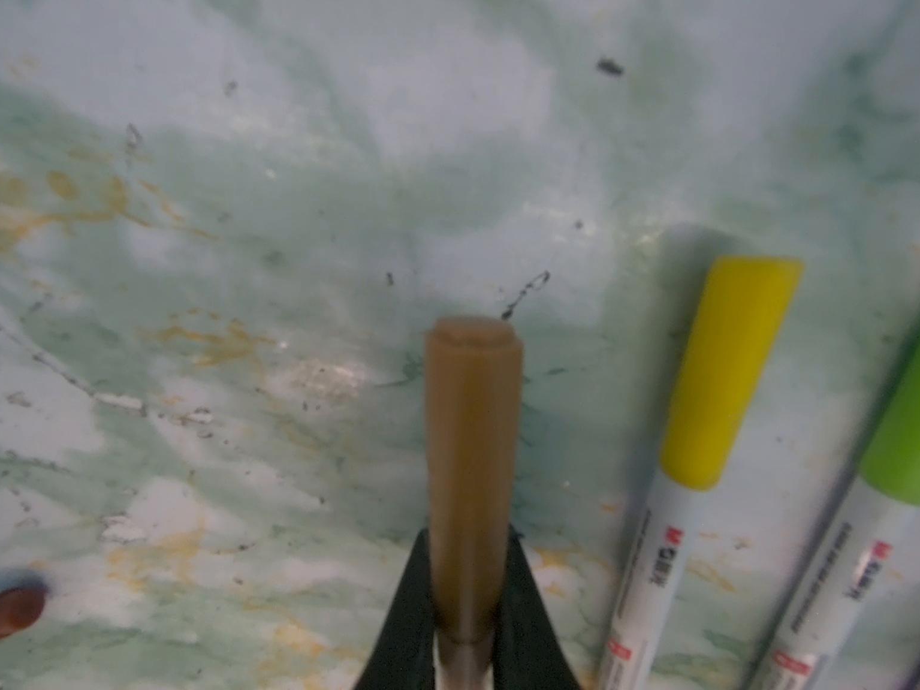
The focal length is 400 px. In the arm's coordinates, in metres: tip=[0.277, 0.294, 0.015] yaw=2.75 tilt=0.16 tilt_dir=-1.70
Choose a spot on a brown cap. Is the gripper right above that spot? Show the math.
Brown cap: pixel (12, 611)
Spot straight below the gripper: (453, 548)
Offset right in the picture ≈ -0.110 m
Offset up in the picture ≈ -0.018 m
Picture right, in the arm's axes = (cos(yaw), sin(yaw)) = (cos(2.75), sin(2.75)) = (-0.924, 0.382)
Picture up, in the arm's axes = (-sin(yaw), cos(yaw)) = (-0.382, -0.924)
Move = offset right × picture right + offset up × picture up = -0.110 × (-0.924, 0.382) + (-0.018) × (-0.382, -0.924) = (0.109, -0.025) m
Target = tip + move = (0.277, 0.294) + (0.109, -0.025) = (0.386, 0.269) m
Length of the move = √(0.109² + (-0.025)²) = 0.112 m
Lined up (within 0.02 m)? 0.112 ≥ 0.02, so no
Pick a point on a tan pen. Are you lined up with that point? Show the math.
Tan pen: pixel (467, 561)
Spot straight below the gripper: (453, 548)
Offset right in the picture ≈ 0.003 m
Offset up in the picture ≈ 0.023 m (measured parallel to the ground, though from here the point appears below the landing spot)
Picture right, in the arm's axes = (cos(yaw), sin(yaw)) = (cos(2.75), sin(2.75)) = (-0.924, 0.382)
Picture up, in the arm's axes = (-sin(yaw), cos(yaw)) = (-0.382, -0.924)
Move = offset right × picture right + offset up × picture up = 0.003 × (-0.924, 0.382) + 0.023 × (-0.382, -0.924) = (-0.012, -0.020) m
Target = tip + move = (0.277, 0.294) + (-0.012, -0.020) = (0.265, 0.274) m
Length of the move = √((-0.012)² + (-0.020)²) = 0.023 m
Lined up (within 0.02 m)? 0.023 ≥ 0.02, so no
